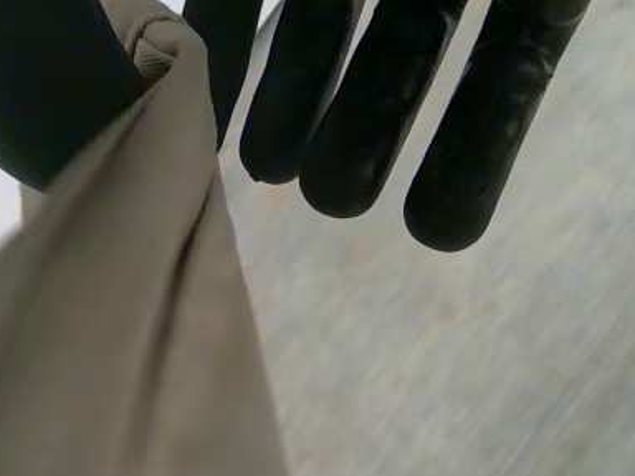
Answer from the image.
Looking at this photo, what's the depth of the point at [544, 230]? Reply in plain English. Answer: The depth of the point at [544, 230] is 656mm.
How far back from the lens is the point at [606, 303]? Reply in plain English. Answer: Measured from the camera, the point at [606, 303] is 613mm away.
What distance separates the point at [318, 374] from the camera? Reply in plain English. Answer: From the lens, the point at [318, 374] is about 699mm away.
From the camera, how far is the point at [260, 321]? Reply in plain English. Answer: The point at [260, 321] appears at a camera distance of 749mm.
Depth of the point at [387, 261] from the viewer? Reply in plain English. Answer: The z-distance from the camera to the point at [387, 261] is 710mm.
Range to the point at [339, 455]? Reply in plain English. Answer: From the viewpoint of this photo, the point at [339, 455] is 661mm away.
